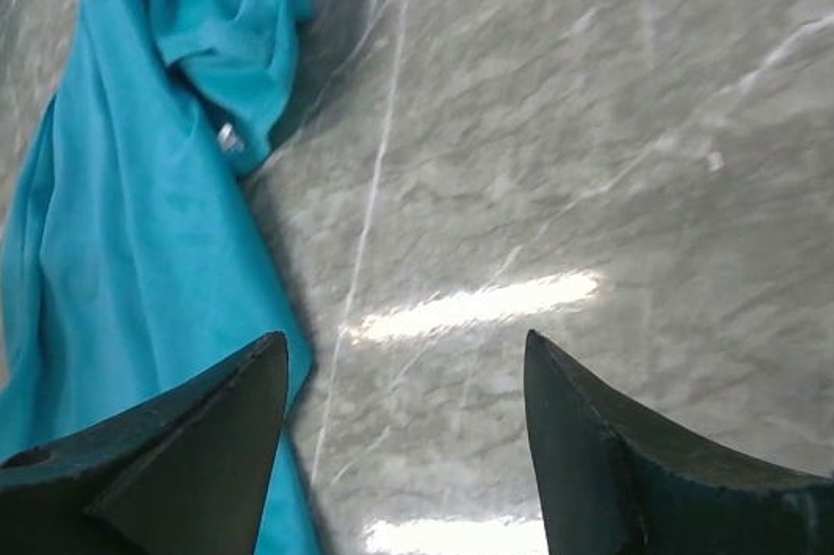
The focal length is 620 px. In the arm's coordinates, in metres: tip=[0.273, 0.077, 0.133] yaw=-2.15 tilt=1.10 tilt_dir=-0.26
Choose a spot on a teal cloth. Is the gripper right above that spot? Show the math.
Teal cloth: at (138, 276)
Spot straight below the gripper: (572, 351)
Gap right in the image ~ -0.251 m
Gap up in the image ~ 0.045 m
Image right, in the arm's axes = (cos(yaw), sin(yaw)) = (cos(-2.15), sin(-2.15)) = (-0.547, -0.837)
Image up, in the arm's axes = (-sin(yaw), cos(yaw)) = (0.837, -0.547)
Move = gap right * image right + gap up * image up = -0.251 * (-0.547, -0.837) + 0.045 * (0.837, -0.547) = (0.175, 0.185) m
Target = tip + move = (0.273, 0.077) + (0.175, 0.185) = (0.448, 0.262) m
Distance to move = sqrt(0.175**2 + 0.185**2) = 0.255 m
Lined up (within 0.02 m)? 0.255 >= 0.02, so no
